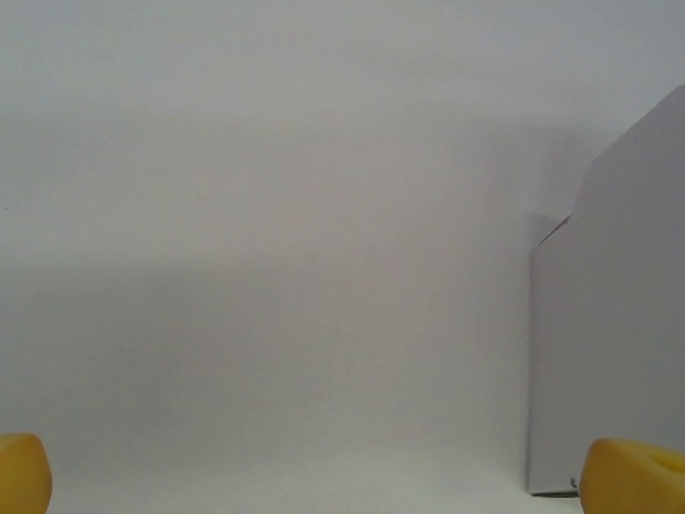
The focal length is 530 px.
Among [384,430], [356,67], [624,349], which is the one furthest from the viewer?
[356,67]

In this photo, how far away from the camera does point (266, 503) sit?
0.767 ft

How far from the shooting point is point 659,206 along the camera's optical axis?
0.224 meters

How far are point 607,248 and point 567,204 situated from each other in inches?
4.91

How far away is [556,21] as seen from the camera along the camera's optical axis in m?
0.462

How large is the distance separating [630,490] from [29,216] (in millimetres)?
272

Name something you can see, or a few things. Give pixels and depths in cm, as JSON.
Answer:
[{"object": "paper box", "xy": [639, 349], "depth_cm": 21.6}]

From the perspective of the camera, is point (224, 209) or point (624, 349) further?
point (224, 209)

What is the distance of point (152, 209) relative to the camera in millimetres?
279

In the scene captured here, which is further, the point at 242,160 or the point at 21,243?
the point at 242,160

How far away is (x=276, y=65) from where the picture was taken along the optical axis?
0.348 m

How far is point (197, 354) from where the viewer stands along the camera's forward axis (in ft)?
0.834

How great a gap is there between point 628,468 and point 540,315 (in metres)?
0.235

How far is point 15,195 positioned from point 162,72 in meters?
0.114

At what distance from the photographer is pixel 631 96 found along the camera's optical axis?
17.56 inches

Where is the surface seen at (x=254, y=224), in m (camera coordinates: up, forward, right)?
(0.018, 0.294, -0.049)

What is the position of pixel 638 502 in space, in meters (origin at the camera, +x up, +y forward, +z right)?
(-0.037, 0.081, 0.045)

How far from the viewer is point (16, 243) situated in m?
0.250
